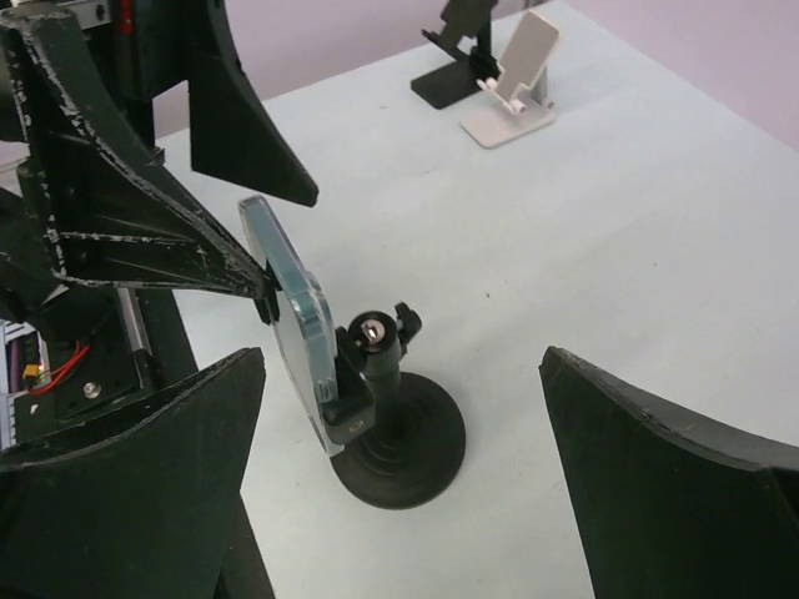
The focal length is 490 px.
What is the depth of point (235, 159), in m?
0.279
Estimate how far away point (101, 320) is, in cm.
46.4
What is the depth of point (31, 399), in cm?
44.0
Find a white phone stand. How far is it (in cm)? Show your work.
Position in the image: (522, 111)
Endpoints: (485, 146), (560, 36)
Apparent size = sqrt((560 - 485)^2 + (146 - 36)^2) = 133 px
Physical size: about 14.3 cm
Distance from the camera = focal length * physical size / apparent size = 490 * 14.3 / 133 = 52.7 cm
